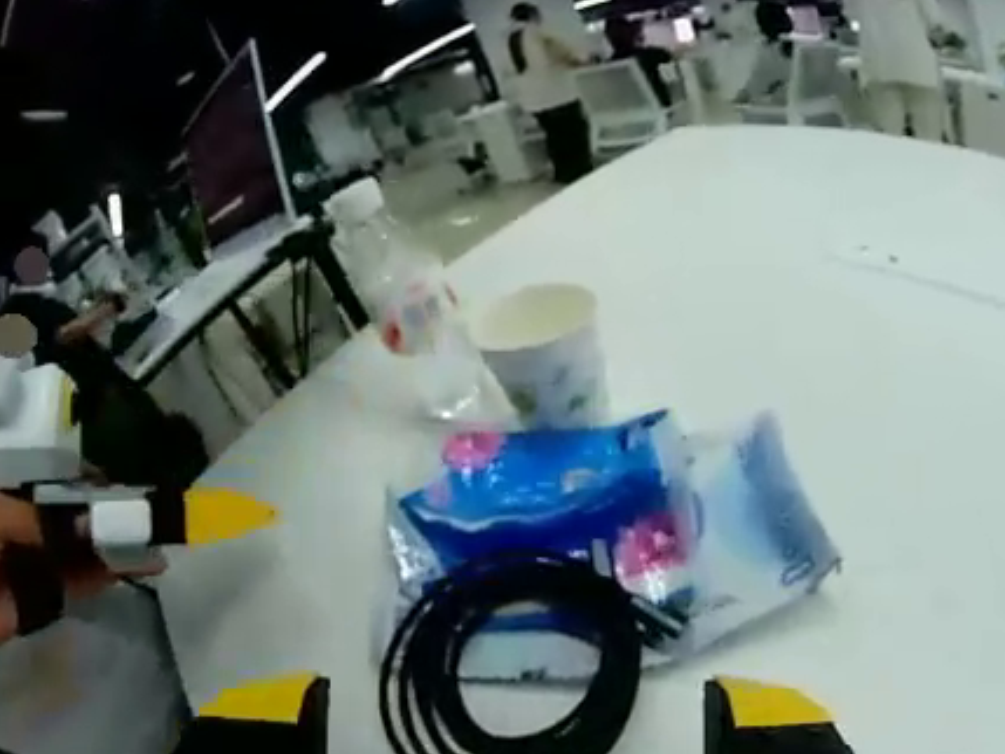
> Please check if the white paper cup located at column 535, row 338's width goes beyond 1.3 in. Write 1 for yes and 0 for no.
1
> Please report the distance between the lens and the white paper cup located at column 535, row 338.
25.2 cm
